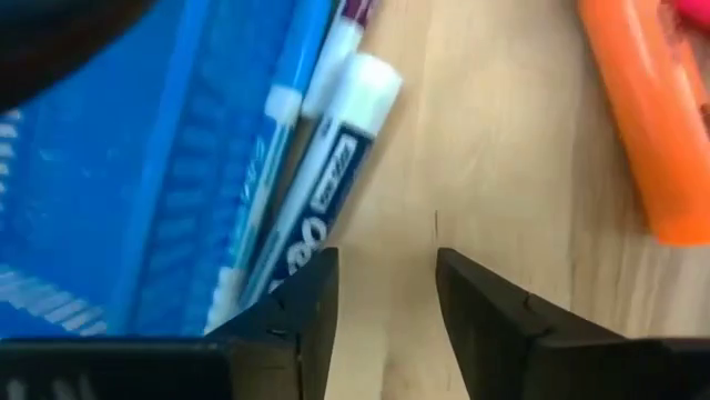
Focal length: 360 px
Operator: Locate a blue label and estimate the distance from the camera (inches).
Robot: (327, 195), 4.2 inches
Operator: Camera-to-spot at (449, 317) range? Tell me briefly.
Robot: It's roughly 3.7 inches from the lens.
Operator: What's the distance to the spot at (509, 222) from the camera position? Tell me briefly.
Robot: Around 4.3 inches.
